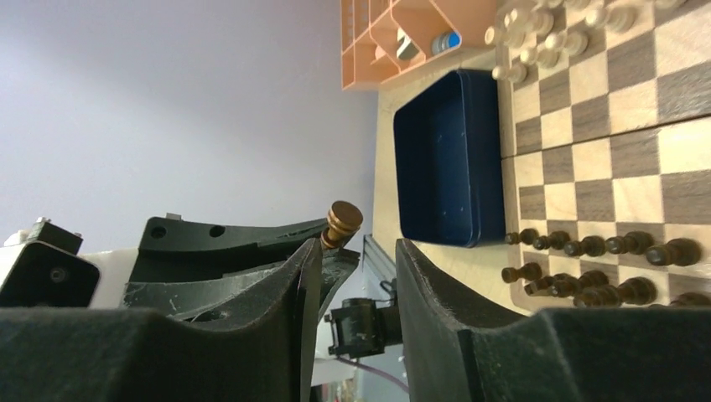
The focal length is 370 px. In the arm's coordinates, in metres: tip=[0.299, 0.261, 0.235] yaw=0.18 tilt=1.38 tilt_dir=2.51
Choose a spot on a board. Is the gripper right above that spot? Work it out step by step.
Board: at (605, 123)
Going straight down, the gripper lands at: (695, 224)
Gap right in the image ≈ -0.057 m
Gap up in the image ≈ 0.062 m
Image right, in the arm's axes = (cos(yaw), sin(yaw)) = (cos(0.18), sin(0.18)) = (0.984, 0.179)
Image up, in the arm's axes = (-sin(yaw), cos(yaw)) = (-0.179, 0.984)
Move = gap right × image right + gap up × image up = -0.057 × (0.984, 0.179) + 0.062 × (-0.179, 0.984) = (-0.067, 0.051) m
Target = tip + move = (0.299, 0.261) + (-0.067, 0.051) = (0.232, 0.312) m
Distance to move = √((-0.067)² + 0.051²) = 0.084 m
Lined up (within 0.02 m)? 0.084 ≥ 0.02, so no
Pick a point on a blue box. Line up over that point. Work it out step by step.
Blue box: at (448, 144)
Going straight down, the gripper lands at: (695, 224)
Gap right in the image ≈ -0.308 m
Gap up in the image ≈ 0.064 m
Image right, in the arm's axes = (cos(yaw), sin(yaw)) = (cos(0.18), sin(0.18)) = (0.984, 0.179)
Image up, in the arm's axes = (-sin(yaw), cos(yaw)) = (-0.179, 0.984)
Move = gap right × image right + gap up × image up = -0.308 × (0.984, 0.179) + 0.064 × (-0.179, 0.984) = (-0.315, 0.008) m
Target = tip + move = (0.299, 0.261) + (-0.315, 0.008) = (-0.016, 0.269) m
Distance to move = √((-0.315)² + 0.008²) = 0.315 m
Lined up before moving (within 0.02 m)? 0.315 ≥ 0.02, so no
